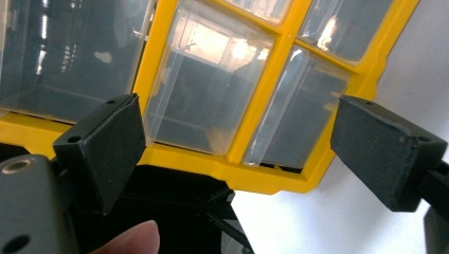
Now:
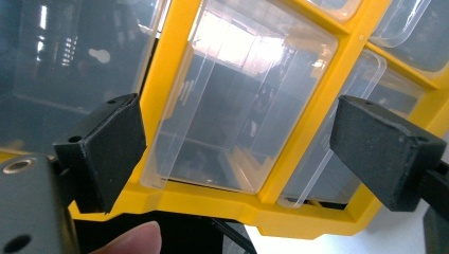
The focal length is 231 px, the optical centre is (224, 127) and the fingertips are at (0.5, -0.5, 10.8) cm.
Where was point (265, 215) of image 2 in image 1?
[231, 171]
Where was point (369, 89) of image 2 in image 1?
[303, 74]
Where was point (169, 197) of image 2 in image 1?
[157, 154]
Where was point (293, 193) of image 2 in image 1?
[253, 155]
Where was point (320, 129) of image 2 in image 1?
[268, 107]
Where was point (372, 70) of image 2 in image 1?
[303, 60]
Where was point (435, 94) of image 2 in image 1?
[357, 78]
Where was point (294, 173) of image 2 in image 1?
[251, 139]
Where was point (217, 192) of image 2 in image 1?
[194, 153]
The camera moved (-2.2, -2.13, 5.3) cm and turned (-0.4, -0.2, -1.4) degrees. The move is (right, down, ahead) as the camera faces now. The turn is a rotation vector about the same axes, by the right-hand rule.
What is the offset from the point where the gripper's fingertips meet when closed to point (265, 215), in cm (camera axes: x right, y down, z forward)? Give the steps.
In image 1: (231, 171)
Lens distortion: small
Without the rotation = (231, 171) rotated by (0.4, 0.2, 1.4) degrees = (231, 170)
Parallax in y = 170 − 215 = -45 px
Pixels from centre = 170 − 127 = 43 px
Depth = (focal length × move down − pixels from centre × move ahead) ÷ parallax = (231 × (-2.13) − 43 × 5.3) ÷ (-45) = (-492.03 − 227.9) ÷ (-45) = -719.93 ÷ (-45) = 16.0 cm
Right of the camera = (x − centre x) × depth ÷ focal length = (265 − 224) × 16.0 ÷ 231 = 2.8 cm
Down from the camera = (y − centre y) × depth ÷ focal length = (215 − 127) × 16.0 ÷ 231 = 6.1 cm
From the fingertips = (right, down, depth) − fingertips = (2.8, 6.1, 16.0) − (0.5, -0.5, 10.8) = (2.3, 6.6, 5.2) cm
Would closing now pinch that exact spot? no
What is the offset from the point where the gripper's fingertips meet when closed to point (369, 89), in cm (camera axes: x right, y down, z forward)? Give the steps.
In image 1: (303, 74)
Lens distortion: small
Without the rotation = (303, 74) rotated by (0.4, 0.2, 1.4) degrees = (305, 74)
Parallax in x = 305 − 369 = -64 px
Pixels from centre = 305 − 224 = 81 px
Depth = (focal length × move right − pixels from centre × move ahead) ÷ parallax = (231 × (-2.2) − 81 × 5.3) ÷ (-64) = (-508.2 − 429.3) ÷ (-64) = -937.5 ÷ (-64) = 14.6 cm
Right of the camera = (x − centre x) × depth ÷ focal length = (369 − 224) × 14.6 ÷ 231 = 9.2 cm
Down from the camera = (y − centre y) × depth ÷ focal length = (89 − 127) × 14.6 ÷ 231 = -2.4 cm
From the fingertips = (right, down, depth) − fingertips = (9.2, -2.4, 14.6) − (0.5, -0.5, 10.8) = (8.7, -1.9, 3.8) cm
Would closing now pinch that exact spot? no
